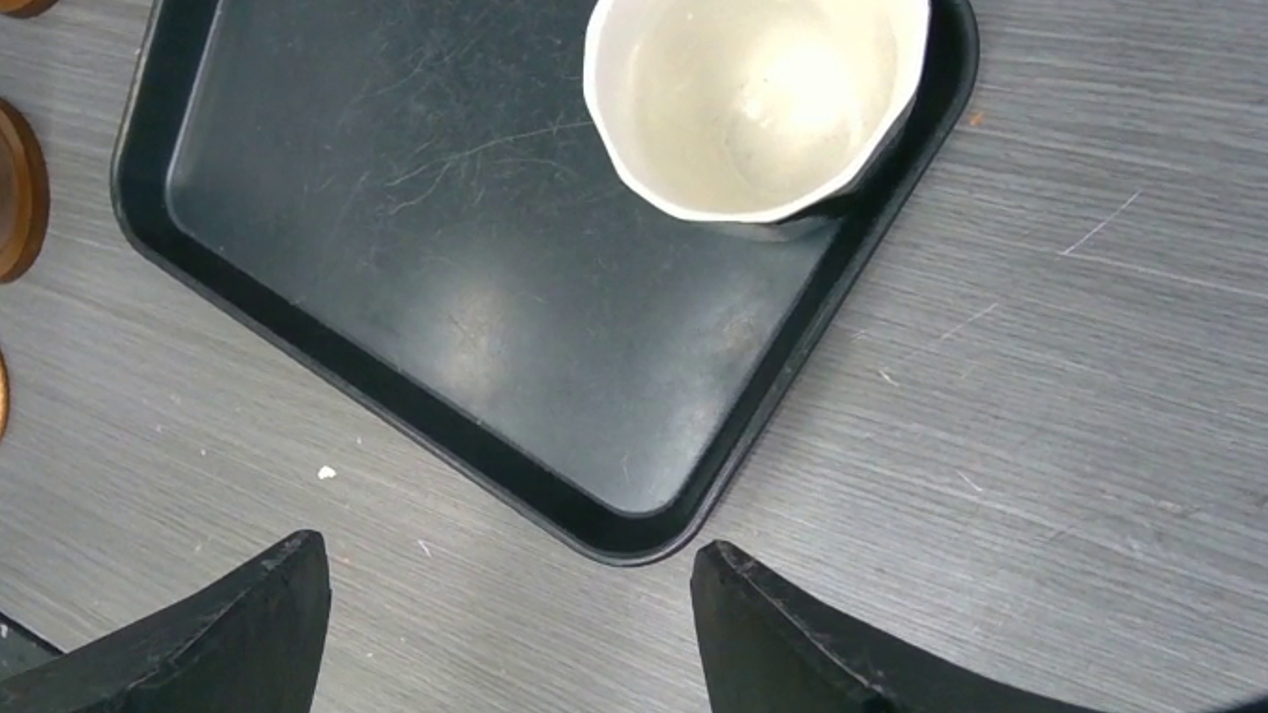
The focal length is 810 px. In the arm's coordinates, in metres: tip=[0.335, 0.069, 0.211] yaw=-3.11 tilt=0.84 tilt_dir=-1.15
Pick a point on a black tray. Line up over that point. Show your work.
Black tray: pixel (367, 184)
Going straight down, the gripper lands at: (703, 447)
Error right in the picture ~ -0.157 m
Error up in the picture ~ 0.116 m
Picture right, in the arm's axes = (cos(yaw), sin(yaw)) = (cos(-3.11), sin(-3.11)) = (-1.000, -0.032)
Picture up, in the arm's axes = (-sin(yaw), cos(yaw)) = (0.032, -1.000)
Move = error right * picture right + error up * picture up = -0.157 * (-1.000, -0.032) + 0.116 * (0.032, -1.000) = (0.161, -0.111) m
Target = tip + move = (0.335, 0.069) + (0.161, -0.111) = (0.496, -0.042) m
Distance to move = sqrt(0.161**2 + (-0.111)**2) = 0.196 m
Lined up to begin with (within 0.02 m)? 0.196 >= 0.02, so no
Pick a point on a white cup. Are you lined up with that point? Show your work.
White cup: pixel (747, 88)
Going straight down, the gripper lands at: (703, 447)
Error right in the picture ~ 0.017 m
Error up in the picture ~ 0.133 m
Picture right, in the arm's axes = (cos(yaw), sin(yaw)) = (cos(-3.11), sin(-3.11)) = (-1.000, -0.032)
Picture up, in the arm's axes = (-sin(yaw), cos(yaw)) = (0.032, -1.000)
Move = error right * picture right + error up * picture up = 0.017 * (-1.000, -0.032) + 0.133 * (0.032, -1.000) = (-0.013, -0.134) m
Target = tip + move = (0.335, 0.069) + (-0.013, -0.134) = (0.322, -0.065) m
Distance to move = sqrt((-0.013)**2 + (-0.134)**2) = 0.135 m
Lined up (within 0.02 m)? 0.135 >= 0.02, so no
